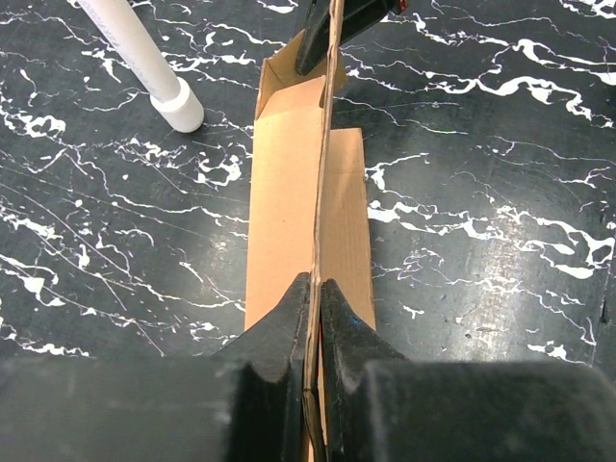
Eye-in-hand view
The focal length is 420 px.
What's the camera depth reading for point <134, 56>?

29.2 centimetres

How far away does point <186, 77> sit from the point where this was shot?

41.3 centimetres

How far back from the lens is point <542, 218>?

32.4 centimetres

